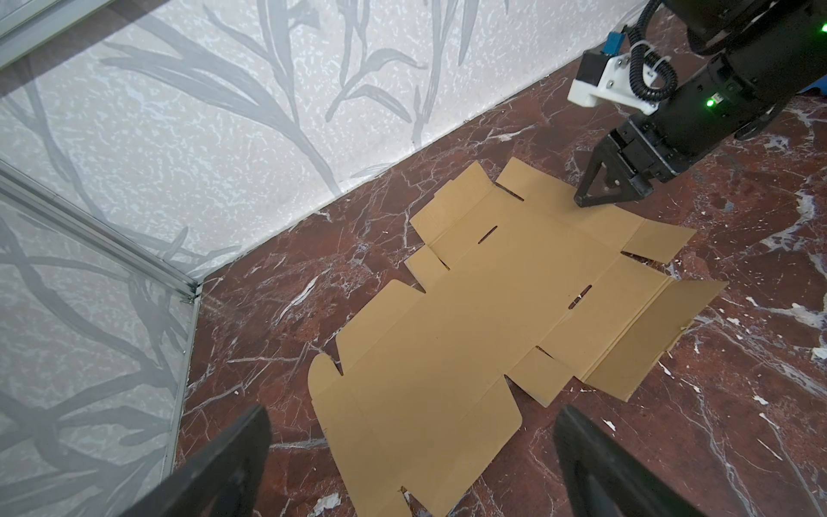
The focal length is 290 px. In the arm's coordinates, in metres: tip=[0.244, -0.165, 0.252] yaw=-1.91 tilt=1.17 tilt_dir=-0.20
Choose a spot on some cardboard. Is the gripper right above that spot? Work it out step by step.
Cardboard: at (538, 307)
Going straight down, the gripper lands at: (488, 479)
Gap right in the picture ≈ 0.086 m
Gap up in the picture ≈ 0.155 m
Picture right, in the arm's axes = (cos(yaw), sin(yaw)) = (cos(-1.91), sin(-1.91)) = (-0.333, -0.943)
Picture up, in the arm's axes = (-sin(yaw), cos(yaw)) = (0.943, -0.333)
Move = gap right * picture right + gap up * picture up = 0.086 * (-0.333, -0.943) + 0.155 * (0.943, -0.333) = (0.118, -0.133) m
Target = tip + move = (0.244, -0.165) + (0.118, -0.133) = (0.362, -0.298) m
Distance to move = sqrt(0.118^2 + (-0.133)^2) = 0.178 m
Lined up (within 0.02 m)? 0.178 >= 0.02, so no
